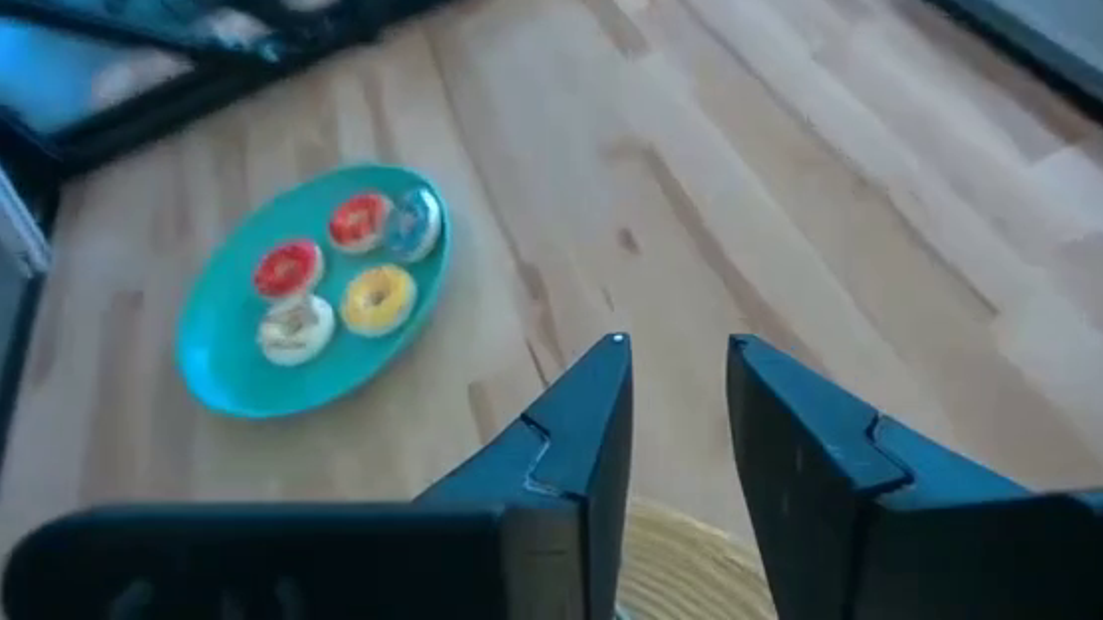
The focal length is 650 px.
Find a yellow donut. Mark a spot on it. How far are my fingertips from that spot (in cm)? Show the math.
Where the fingertips would meet: pixel (690, 373), depth ≈ 10.9 cm
Yellow donut: pixel (378, 301), depth ≈ 41.0 cm
Ahead = object depth − fingertip depth = 41.0 − 10.9 = 30.1 cm
Right of the fingertips ≈ -16.8 cm
Down from the fingertips ≈ 0.6 cm
Distance = √(ahead² + right² + down²) = √(30.1² + (-16.8)² + 0.6²) = 34.5 cm
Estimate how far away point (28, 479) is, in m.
0.419
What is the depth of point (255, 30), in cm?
60.0
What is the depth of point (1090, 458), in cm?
28.6
